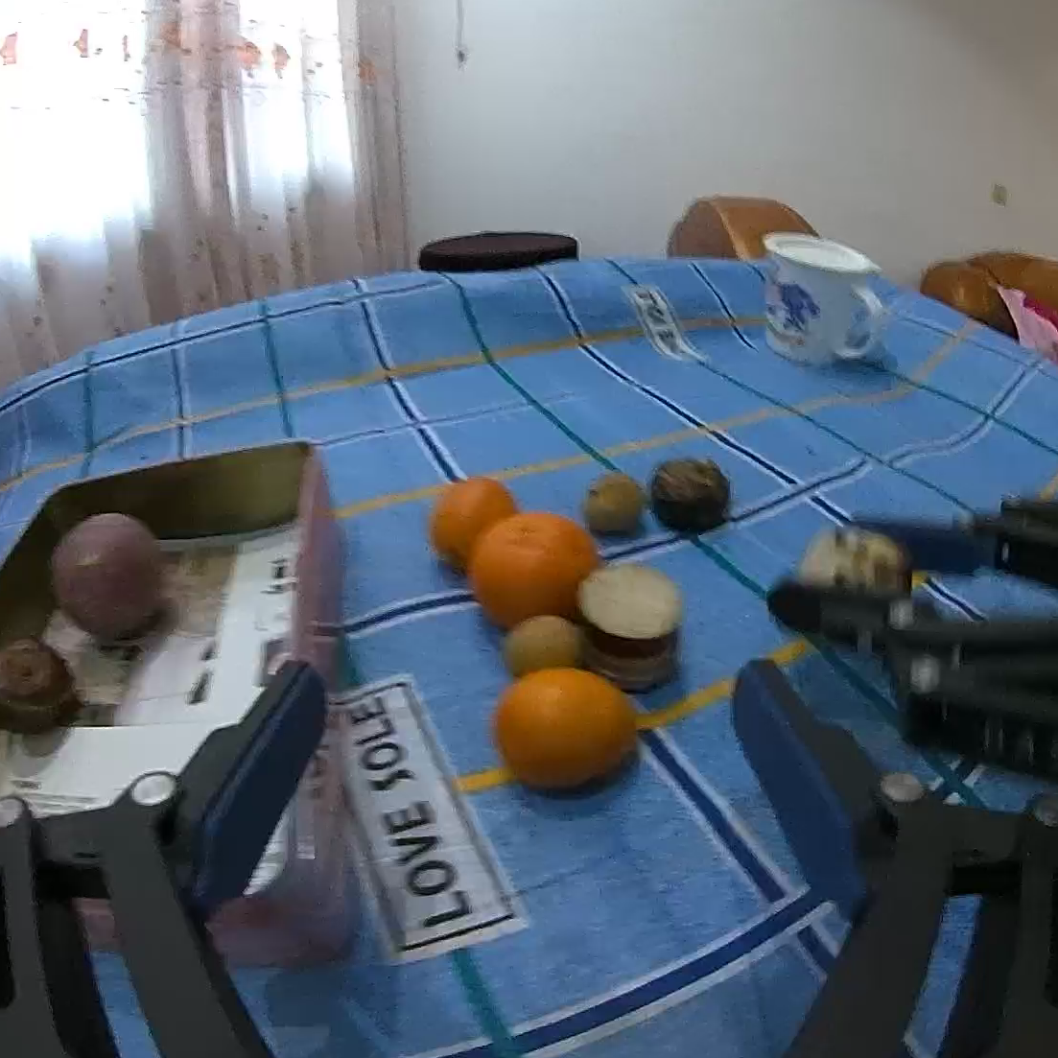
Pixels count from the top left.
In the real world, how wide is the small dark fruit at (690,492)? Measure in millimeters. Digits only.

38

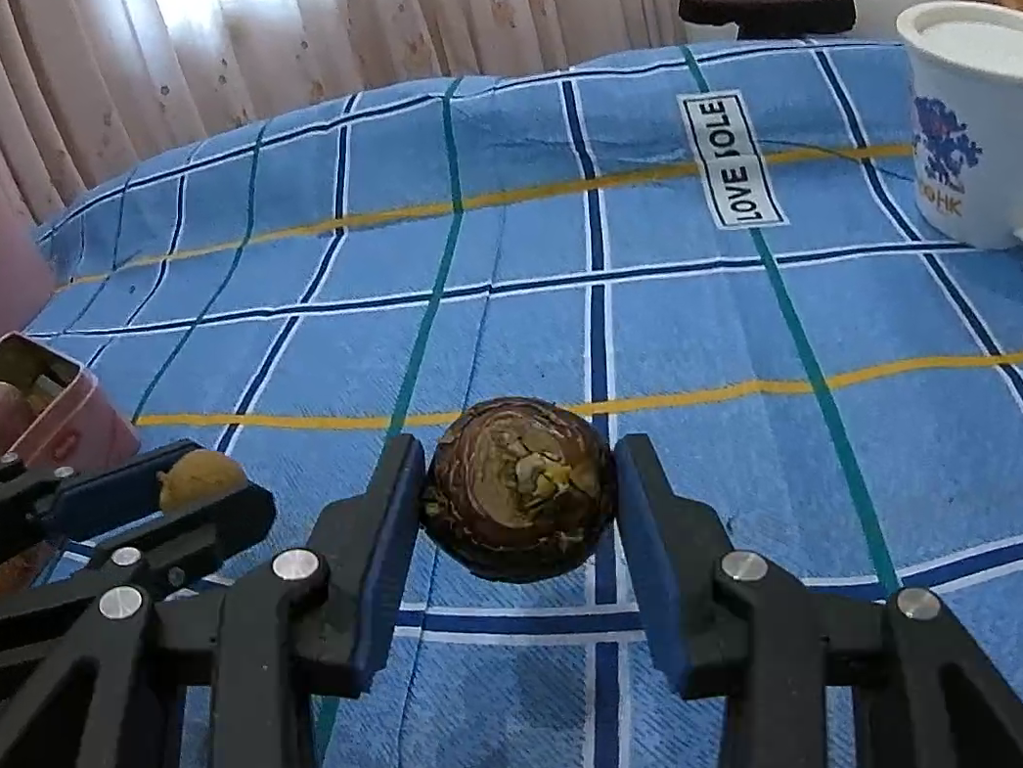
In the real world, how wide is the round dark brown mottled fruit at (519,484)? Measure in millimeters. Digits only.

36

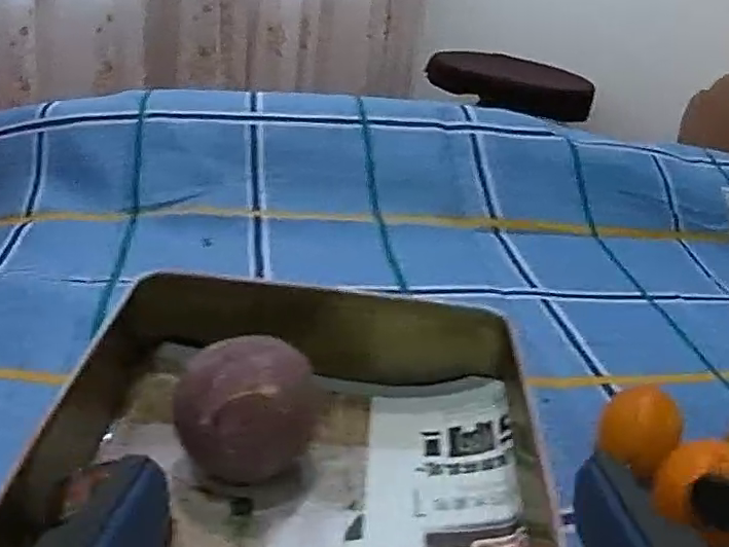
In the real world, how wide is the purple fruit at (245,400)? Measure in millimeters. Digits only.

49

